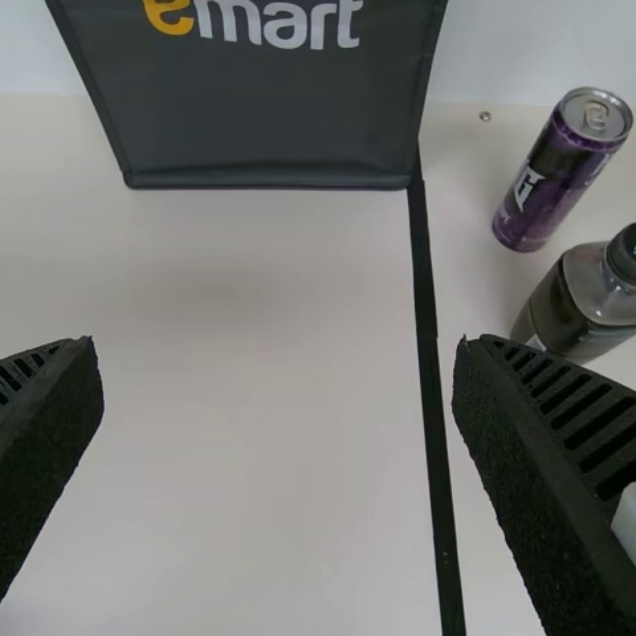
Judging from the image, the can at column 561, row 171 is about 15.6 cm long.
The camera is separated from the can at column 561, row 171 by 40.8 cm.
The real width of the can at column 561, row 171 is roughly 5.5 cm.
